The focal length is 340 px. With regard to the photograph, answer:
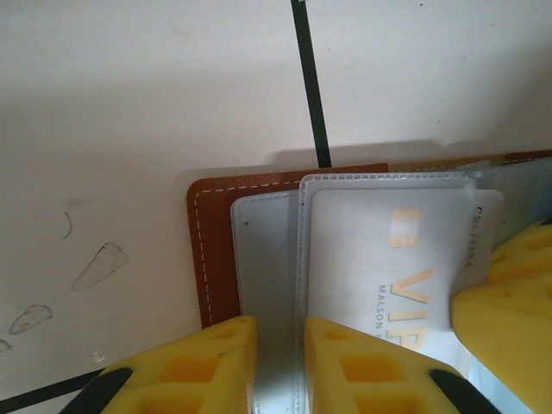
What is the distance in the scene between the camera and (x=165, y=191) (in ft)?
0.290

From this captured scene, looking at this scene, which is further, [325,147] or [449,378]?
[325,147]

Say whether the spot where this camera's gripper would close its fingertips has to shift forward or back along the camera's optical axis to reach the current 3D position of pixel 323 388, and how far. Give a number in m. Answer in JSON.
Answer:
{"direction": "back", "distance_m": 0.034}

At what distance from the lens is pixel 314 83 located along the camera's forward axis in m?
0.094

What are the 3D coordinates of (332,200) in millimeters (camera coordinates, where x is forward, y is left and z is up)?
(87, -15, 2)

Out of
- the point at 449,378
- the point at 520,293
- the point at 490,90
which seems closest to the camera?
the point at 449,378

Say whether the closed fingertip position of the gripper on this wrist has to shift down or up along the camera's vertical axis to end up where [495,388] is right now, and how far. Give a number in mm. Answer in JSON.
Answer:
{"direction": "down", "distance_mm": 26}

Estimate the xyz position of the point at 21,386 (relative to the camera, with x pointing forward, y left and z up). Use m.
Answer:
(0.087, 0.065, -0.046)

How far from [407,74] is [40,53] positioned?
0.314 feet

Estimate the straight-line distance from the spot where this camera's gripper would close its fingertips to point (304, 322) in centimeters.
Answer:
0.8

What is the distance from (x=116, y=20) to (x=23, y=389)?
9.5 centimetres

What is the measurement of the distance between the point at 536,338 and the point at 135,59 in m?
0.112

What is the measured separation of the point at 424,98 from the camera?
0.103 m

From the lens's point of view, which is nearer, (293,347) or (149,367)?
(149,367)

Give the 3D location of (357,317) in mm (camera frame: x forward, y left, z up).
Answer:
(95, -23, -30)

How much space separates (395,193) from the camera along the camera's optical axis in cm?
8.8

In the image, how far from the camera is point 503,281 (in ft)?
0.306

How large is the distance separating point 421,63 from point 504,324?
0.245 feet

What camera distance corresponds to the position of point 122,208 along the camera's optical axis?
8.6cm

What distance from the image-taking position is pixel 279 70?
0.298 feet

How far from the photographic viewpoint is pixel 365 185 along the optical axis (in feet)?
0.287

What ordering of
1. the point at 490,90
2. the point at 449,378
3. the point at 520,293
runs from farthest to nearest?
the point at 490,90, the point at 520,293, the point at 449,378

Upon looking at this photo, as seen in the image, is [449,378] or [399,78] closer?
[449,378]

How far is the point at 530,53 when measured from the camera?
11.0cm

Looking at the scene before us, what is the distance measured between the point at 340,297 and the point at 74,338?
71 mm

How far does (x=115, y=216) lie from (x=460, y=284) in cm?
9.7

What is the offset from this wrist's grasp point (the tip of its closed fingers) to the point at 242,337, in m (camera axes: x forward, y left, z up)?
(-0.017, 0.009, 0.005)
